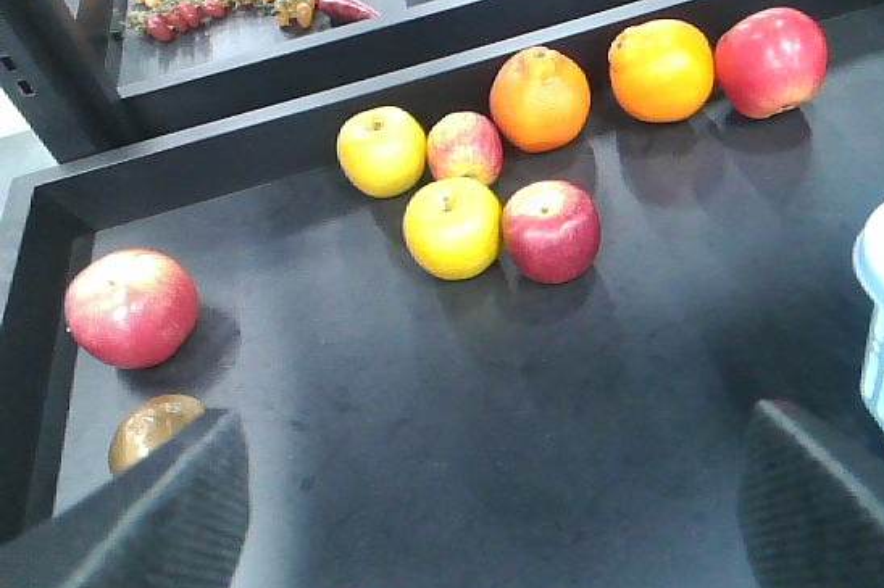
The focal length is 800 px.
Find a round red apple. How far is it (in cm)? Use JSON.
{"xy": [131, 305], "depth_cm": 60.0}
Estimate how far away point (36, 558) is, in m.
0.08
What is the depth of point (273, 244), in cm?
73.0
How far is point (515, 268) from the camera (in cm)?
66.3
